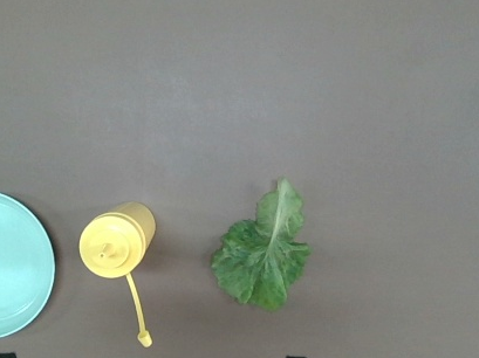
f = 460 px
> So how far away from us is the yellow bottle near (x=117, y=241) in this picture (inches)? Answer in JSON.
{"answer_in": 17.2}
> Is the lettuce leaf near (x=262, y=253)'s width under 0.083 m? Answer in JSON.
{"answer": false}
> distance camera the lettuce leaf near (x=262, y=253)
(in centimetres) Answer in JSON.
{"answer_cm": 58.1}
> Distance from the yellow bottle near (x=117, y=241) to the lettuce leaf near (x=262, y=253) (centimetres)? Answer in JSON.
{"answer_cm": 22.1}
